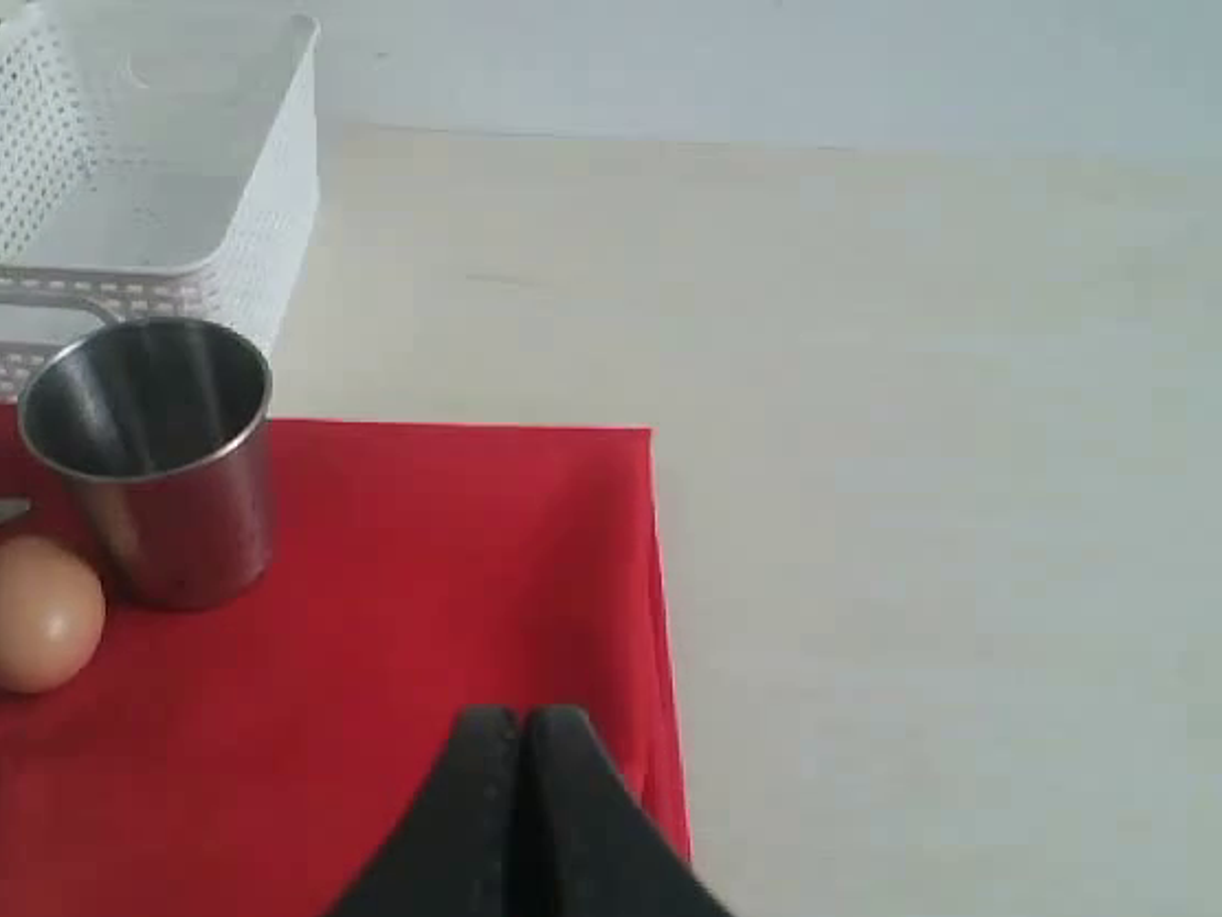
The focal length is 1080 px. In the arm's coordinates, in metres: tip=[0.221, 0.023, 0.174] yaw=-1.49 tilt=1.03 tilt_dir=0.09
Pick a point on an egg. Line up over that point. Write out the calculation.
Egg: pixel (31, 619)
Spot straight below the gripper: below the image
Offset right in the image: about -0.148 m
Offset up in the image: about 0.129 m
Image right, in the arm's axes = (cos(yaw), sin(yaw)) = (cos(-1.49), sin(-1.49)) = (0.081, -0.997)
Image up, in the arm's axes = (-sin(yaw), cos(yaw)) = (0.997, 0.081)
Move = offset right * image right + offset up * image up = -0.148 * (0.081, -0.997) + 0.129 * (0.997, 0.081) = (0.117, 0.158) m
Goal = tip + move = (0.221, 0.023) + (0.117, 0.158) = (0.338, 0.181) m
Distance to move = sqrt(0.117^2 + 0.158^2) = 0.197 m
Lined up before the move (within 0.02 m)? 0.197 >= 0.02, so no
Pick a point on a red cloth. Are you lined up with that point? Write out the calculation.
Red cloth: pixel (368, 638)
Spot straight below the gripper: below the image
Offset right in the image: about -0.049 m
Offset up in the image: about 0.142 m
Image right, in the arm's axes = (cos(yaw), sin(yaw)) = (cos(-1.49), sin(-1.49)) = (0.081, -0.997)
Image up, in the arm's axes = (-sin(yaw), cos(yaw)) = (0.997, 0.081)
Move = offset right * image right + offset up * image up = -0.049 * (0.081, -0.997) + 0.142 * (0.997, 0.081) = (0.138, 0.060) m
Goal = tip + move = (0.221, 0.023) + (0.138, 0.060) = (0.359, 0.083) m
Distance to move = sqrt(0.138^2 + 0.060^2) = 0.150 m
Lined up (within 0.02 m)? 0.150 >= 0.02, so no
